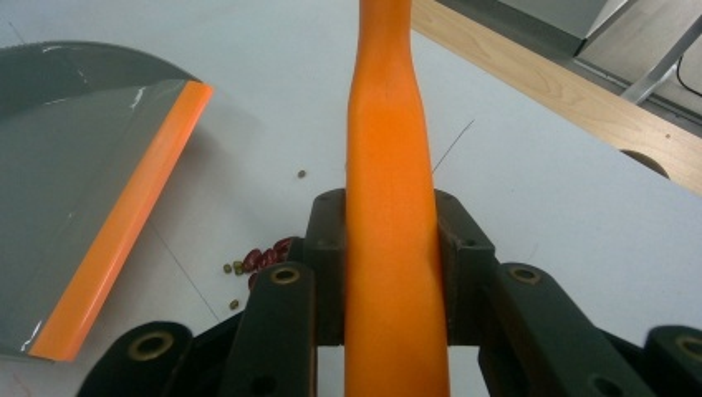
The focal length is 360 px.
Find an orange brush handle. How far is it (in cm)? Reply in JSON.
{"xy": [396, 326], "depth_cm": 7.5}
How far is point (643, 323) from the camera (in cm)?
20.4
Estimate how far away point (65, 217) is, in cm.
21.8
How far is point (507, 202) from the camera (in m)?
0.247
